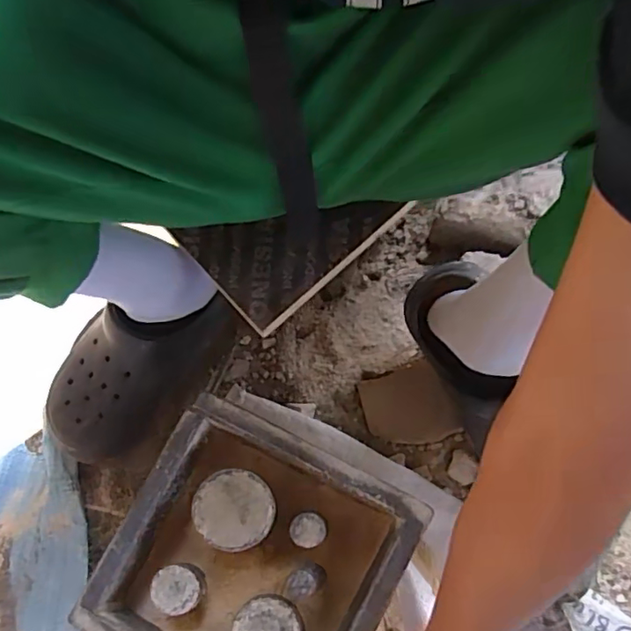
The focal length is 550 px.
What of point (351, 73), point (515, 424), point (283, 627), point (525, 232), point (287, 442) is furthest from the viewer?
point (525, 232)

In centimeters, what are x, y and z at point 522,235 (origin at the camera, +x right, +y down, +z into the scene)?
(21.6, -7.1, 63.7)

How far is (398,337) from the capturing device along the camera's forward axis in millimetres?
650

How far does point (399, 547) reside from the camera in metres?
0.453

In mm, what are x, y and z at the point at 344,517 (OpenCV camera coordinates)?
(28, 205, 517)

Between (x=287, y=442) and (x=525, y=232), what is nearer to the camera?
(x=287, y=442)

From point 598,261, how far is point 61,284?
39.8 cm

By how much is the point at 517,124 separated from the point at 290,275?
0.890ft

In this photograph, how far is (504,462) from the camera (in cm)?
29.0

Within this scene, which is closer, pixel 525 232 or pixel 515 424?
pixel 515 424

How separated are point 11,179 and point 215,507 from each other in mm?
291

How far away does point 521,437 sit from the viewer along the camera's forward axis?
27.5 cm

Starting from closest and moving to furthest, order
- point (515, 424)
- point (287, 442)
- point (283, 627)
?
point (515, 424) → point (283, 627) → point (287, 442)

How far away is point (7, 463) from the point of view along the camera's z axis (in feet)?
1.887

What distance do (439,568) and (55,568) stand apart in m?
0.412

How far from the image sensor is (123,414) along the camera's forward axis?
1.886ft

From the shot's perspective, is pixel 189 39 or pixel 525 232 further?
pixel 525 232

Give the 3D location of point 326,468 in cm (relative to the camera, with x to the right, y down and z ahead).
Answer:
(0.8, 14.3, 47.9)

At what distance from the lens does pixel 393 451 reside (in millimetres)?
597

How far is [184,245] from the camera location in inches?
22.33

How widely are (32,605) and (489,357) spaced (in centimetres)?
52.5

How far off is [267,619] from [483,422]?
0.873ft

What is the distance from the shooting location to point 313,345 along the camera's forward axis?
2.157 feet
